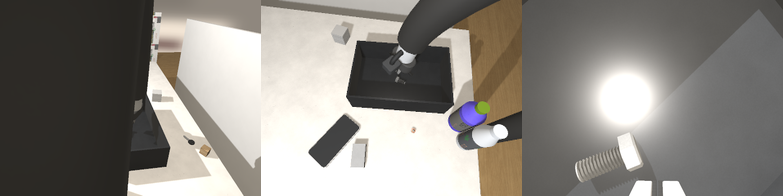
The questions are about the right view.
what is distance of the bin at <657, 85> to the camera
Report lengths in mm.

121 mm.

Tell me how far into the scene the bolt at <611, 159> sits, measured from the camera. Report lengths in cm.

The bolt at <611, 159> sits about 10.4 cm away.

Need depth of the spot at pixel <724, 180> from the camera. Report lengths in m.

That's 0.129 m.

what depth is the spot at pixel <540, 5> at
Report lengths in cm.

Its depth is about 11.1 cm.

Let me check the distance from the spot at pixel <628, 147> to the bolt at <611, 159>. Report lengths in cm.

About 1.2 cm apart.

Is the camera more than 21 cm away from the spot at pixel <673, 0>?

No.

